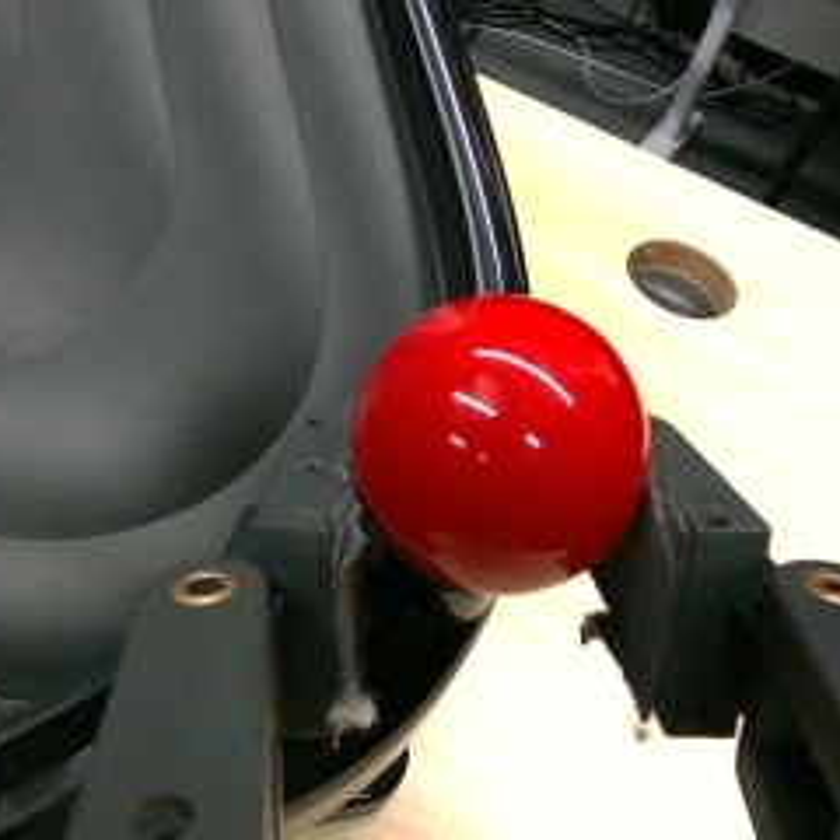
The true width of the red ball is 0.033 metres.
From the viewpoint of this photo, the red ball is 0.080 metres away.
